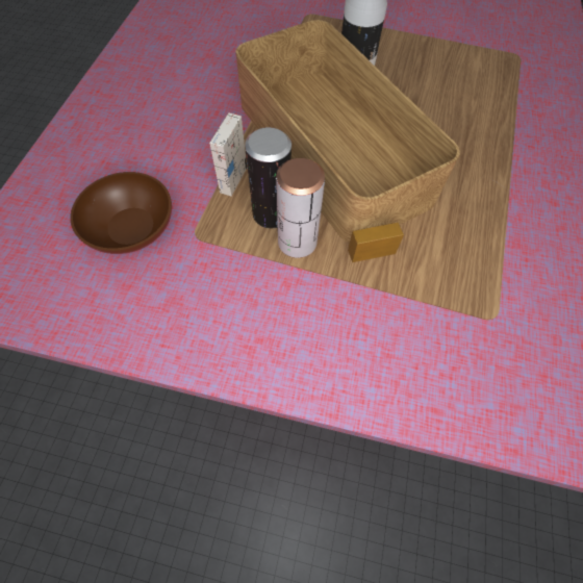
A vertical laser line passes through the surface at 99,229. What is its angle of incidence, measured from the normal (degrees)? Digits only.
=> 34
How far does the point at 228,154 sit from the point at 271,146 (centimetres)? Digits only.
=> 9.9
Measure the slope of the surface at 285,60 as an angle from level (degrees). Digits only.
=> 90
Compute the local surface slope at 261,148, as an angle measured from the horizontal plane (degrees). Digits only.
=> 0
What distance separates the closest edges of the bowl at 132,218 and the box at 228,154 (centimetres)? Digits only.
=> 6.9
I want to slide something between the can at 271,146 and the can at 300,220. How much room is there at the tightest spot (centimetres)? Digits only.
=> 0.7
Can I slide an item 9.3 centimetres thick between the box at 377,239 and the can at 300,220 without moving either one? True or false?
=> false
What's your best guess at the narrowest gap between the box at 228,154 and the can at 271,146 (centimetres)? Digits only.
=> 4.1
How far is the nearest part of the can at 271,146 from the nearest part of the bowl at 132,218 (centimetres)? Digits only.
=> 10.4
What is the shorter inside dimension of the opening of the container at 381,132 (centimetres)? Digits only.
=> 15.7
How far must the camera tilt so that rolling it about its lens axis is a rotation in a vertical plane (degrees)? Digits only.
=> 63
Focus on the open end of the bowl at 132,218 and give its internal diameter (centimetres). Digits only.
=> 12.3
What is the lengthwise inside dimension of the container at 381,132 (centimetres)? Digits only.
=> 33.6
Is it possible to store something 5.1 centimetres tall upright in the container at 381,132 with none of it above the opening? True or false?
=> true
